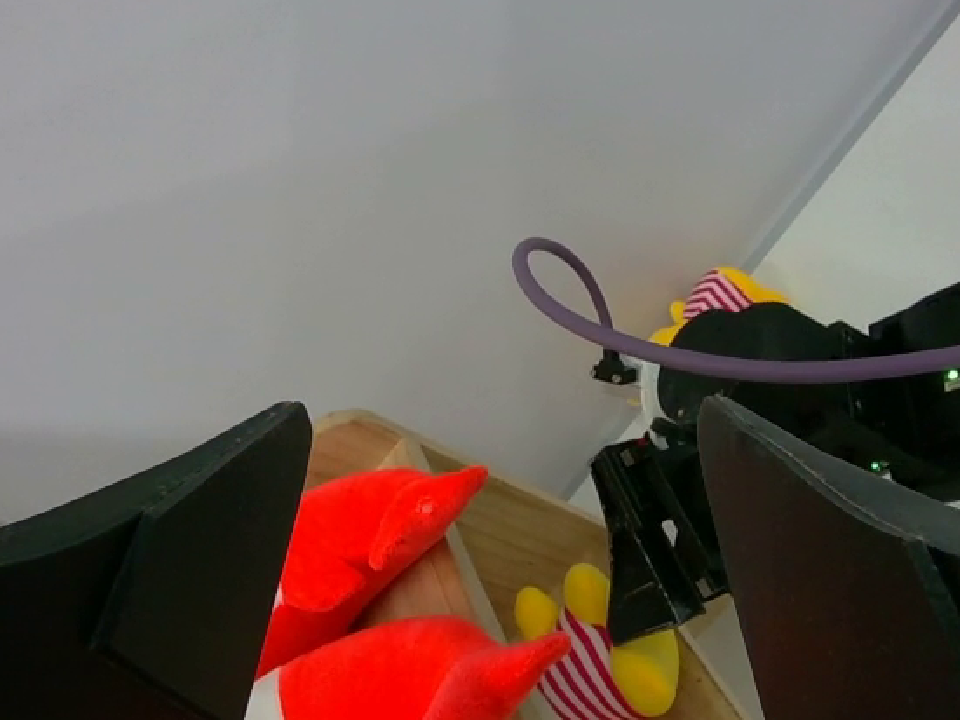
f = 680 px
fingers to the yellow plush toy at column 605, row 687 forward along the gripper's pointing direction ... 1.8 cm
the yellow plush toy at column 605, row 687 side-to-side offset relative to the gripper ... right: 6.6 cm
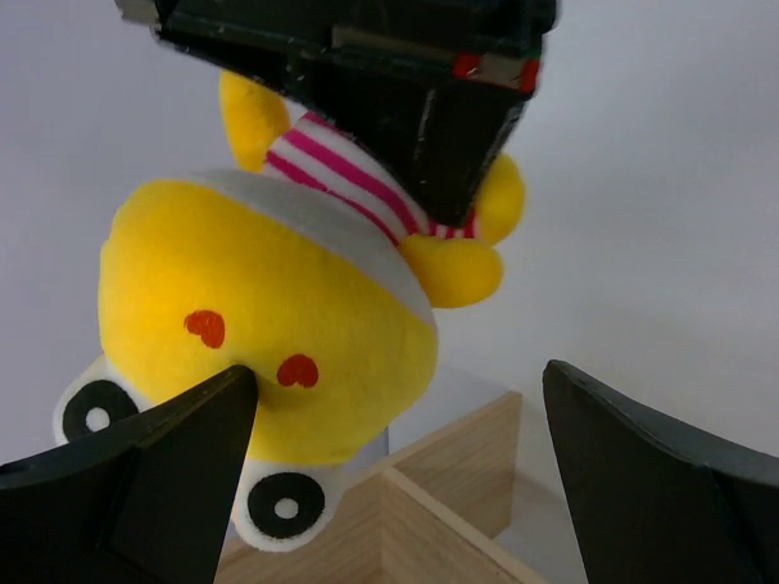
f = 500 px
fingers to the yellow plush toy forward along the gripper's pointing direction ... 1.6 cm
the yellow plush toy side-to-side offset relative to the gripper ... left: 2.9 cm
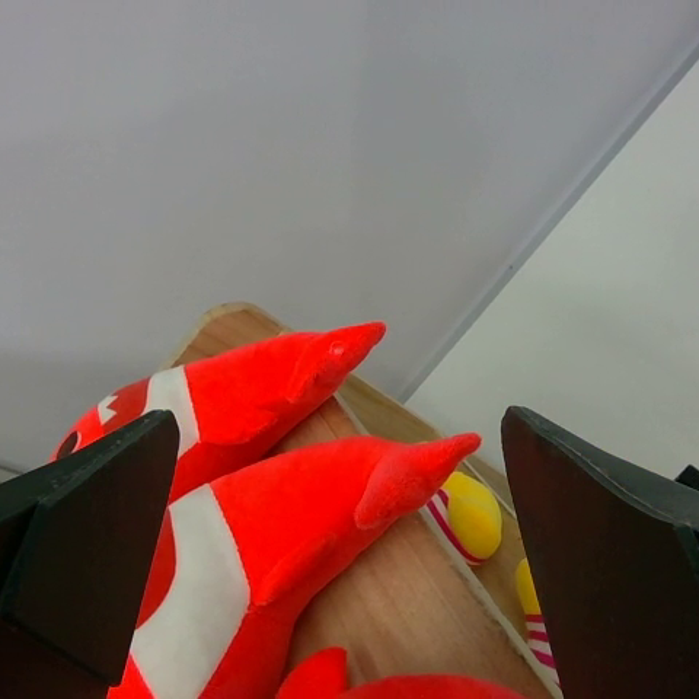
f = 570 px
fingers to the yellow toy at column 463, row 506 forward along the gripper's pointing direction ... 10.9 cm
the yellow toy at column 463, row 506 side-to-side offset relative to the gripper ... right: 9.8 cm
